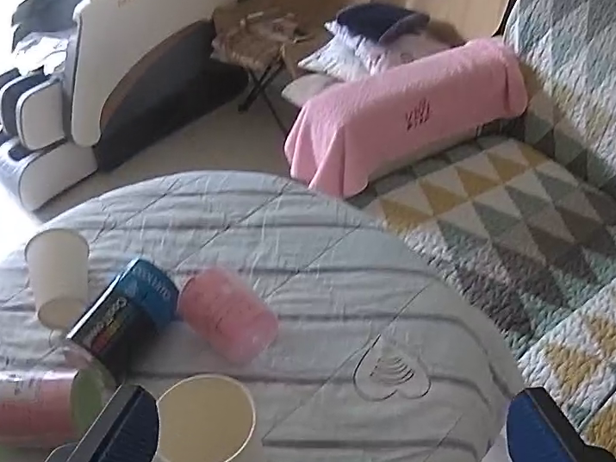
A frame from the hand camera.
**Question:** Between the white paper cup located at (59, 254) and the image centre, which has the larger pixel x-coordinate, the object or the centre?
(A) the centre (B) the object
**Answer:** (A) the centre

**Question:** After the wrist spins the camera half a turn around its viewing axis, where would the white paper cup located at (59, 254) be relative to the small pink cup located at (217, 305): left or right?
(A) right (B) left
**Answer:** (A) right

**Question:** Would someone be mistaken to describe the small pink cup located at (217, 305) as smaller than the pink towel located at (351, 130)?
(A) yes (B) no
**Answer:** (B) no

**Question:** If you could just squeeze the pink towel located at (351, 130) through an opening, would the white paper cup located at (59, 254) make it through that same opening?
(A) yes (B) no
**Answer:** (A) yes

